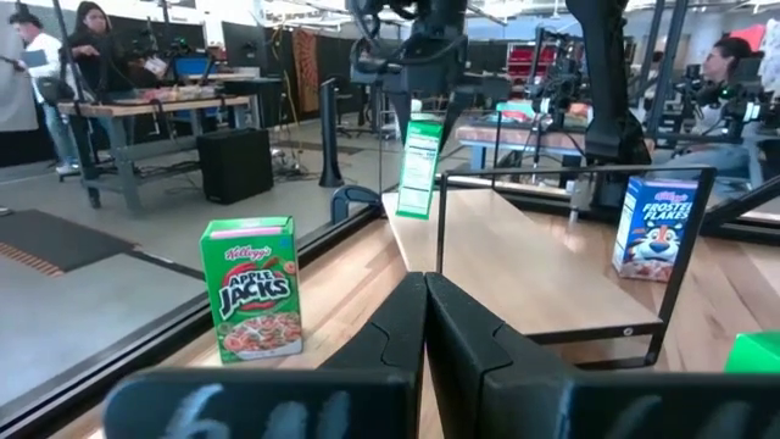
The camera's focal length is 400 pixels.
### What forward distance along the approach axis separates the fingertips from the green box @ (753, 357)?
6.3 centimetres along the approach axis.

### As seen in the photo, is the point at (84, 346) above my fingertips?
No.

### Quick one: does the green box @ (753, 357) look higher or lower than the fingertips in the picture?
The green box @ (753, 357) is lower in the picture.

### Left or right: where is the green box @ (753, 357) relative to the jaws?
I'd say right.

